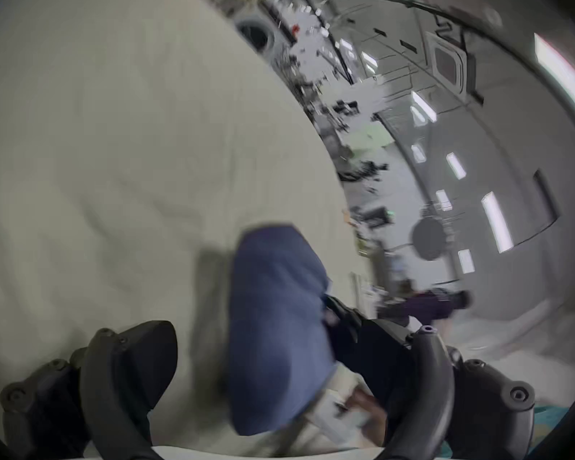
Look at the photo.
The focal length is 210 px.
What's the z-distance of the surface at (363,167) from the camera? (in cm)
About 490.0 centimetres
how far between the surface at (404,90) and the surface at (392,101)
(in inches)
About 29.9 inches
